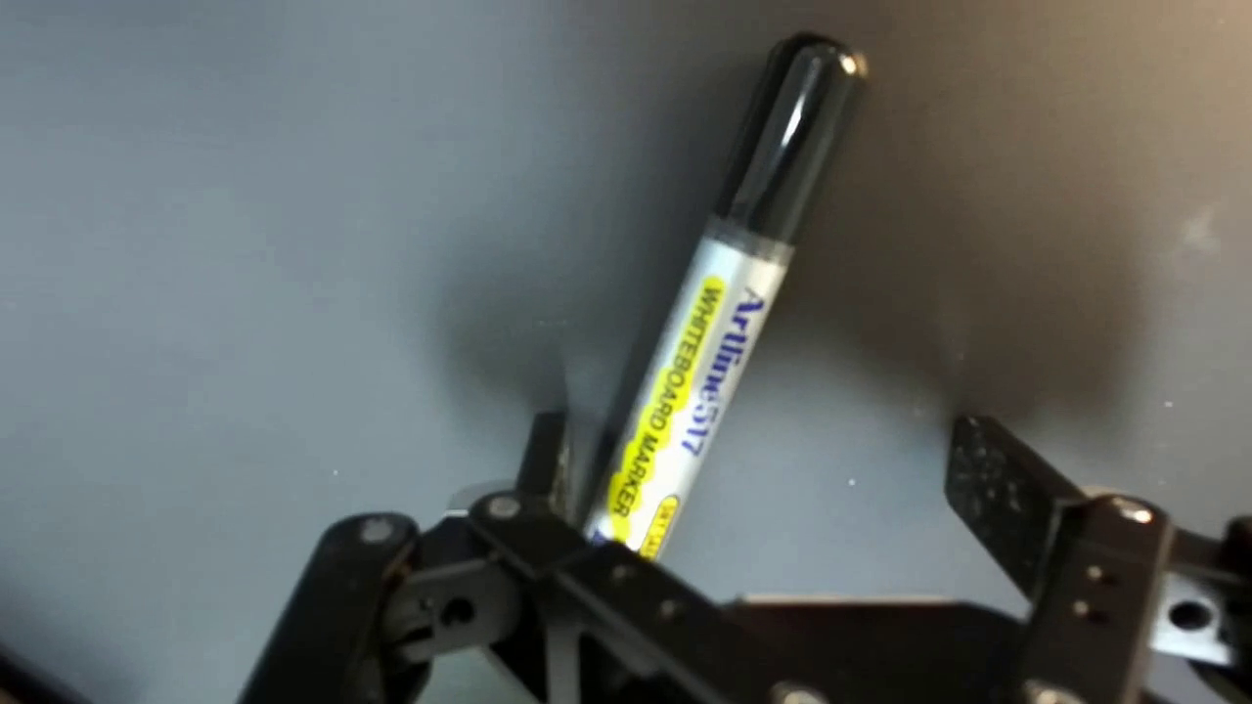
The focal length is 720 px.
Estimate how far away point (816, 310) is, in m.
0.16
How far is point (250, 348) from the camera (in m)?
0.17
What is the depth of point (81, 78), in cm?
15.1
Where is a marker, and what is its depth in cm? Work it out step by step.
Location: (723, 313)
Endpoints: (683, 277), (769, 311)
Size in pixels = √((769 − 683)² + (311 − 277)²) = 92 px
Actual size ≈ 1.9 cm
Depth = focal length × actual size ÷ size in pixels = 720 × 1.9 ÷ 92 = 14.9 cm
